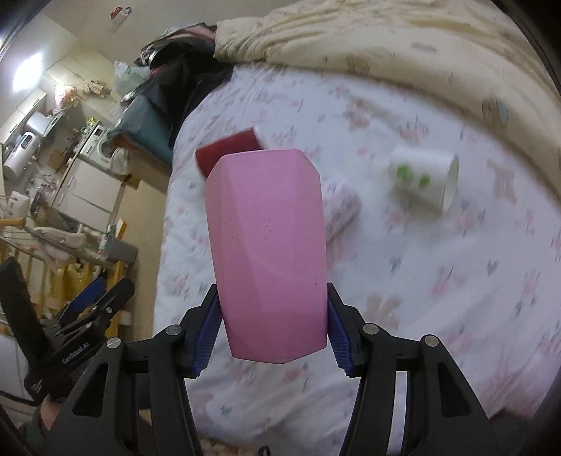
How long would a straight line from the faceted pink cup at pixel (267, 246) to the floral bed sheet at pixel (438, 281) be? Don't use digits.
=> Nine inches.
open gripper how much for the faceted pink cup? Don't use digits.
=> Two inches.
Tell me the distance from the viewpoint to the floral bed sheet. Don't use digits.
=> Seven inches.
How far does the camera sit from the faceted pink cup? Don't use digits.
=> Three inches.
